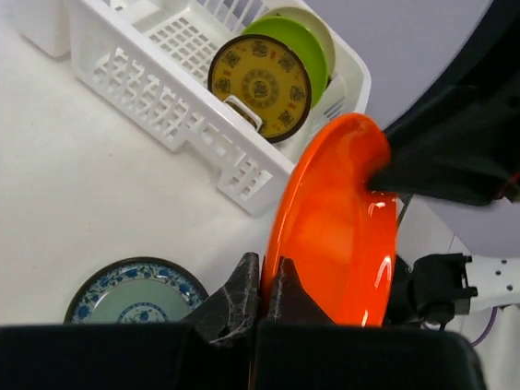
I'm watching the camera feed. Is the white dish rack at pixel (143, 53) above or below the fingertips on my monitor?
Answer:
The white dish rack at pixel (143, 53) appears above the fingertips in the picture.
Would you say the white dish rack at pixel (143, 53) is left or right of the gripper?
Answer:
My answer: left.
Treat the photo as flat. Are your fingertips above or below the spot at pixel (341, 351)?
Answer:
In the photo, the fingertips are above the spot at pixel (341, 351).
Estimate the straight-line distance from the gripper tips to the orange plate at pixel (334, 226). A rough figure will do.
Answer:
About 6 centimetres.
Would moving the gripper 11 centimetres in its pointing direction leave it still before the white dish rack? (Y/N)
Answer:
Y
